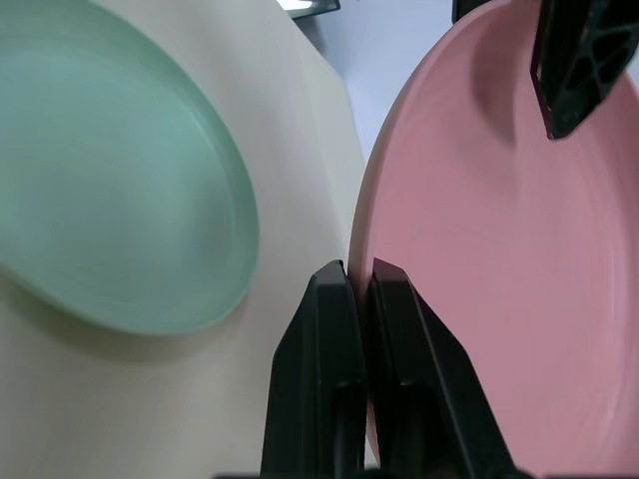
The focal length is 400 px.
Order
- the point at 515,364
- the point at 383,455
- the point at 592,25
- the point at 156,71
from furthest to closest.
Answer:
the point at 156,71 → the point at 515,364 → the point at 592,25 → the point at 383,455

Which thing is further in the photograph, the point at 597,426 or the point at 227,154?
the point at 227,154

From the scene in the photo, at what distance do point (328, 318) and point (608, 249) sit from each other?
17.3 cm

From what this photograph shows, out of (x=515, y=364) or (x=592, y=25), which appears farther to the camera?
(x=515, y=364)

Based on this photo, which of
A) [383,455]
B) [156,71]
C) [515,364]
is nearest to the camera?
[383,455]

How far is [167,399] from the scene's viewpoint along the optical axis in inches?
7.63

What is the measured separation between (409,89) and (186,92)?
0.229m

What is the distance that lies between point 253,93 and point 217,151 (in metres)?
0.132

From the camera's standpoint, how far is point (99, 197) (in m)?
0.200

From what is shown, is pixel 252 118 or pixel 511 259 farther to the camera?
pixel 252 118

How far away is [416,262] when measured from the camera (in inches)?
4.81

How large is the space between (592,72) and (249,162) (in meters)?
0.265

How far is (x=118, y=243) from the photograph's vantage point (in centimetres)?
20.0

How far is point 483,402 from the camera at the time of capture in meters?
0.062

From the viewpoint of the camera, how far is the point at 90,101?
0.704ft

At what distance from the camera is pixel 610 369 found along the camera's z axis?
0.571 feet

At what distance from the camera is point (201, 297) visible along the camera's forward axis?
0.763 feet

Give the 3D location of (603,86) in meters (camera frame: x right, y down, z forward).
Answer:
(0.088, -0.047, 0.119)

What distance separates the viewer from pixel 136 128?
237 mm

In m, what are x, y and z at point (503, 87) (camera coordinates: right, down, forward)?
(0.066, -0.054, 0.138)

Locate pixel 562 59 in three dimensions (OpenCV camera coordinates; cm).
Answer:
(7.4, -5.5, 11.8)

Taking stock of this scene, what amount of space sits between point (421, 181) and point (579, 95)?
0.055m

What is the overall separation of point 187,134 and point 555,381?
0.840 ft
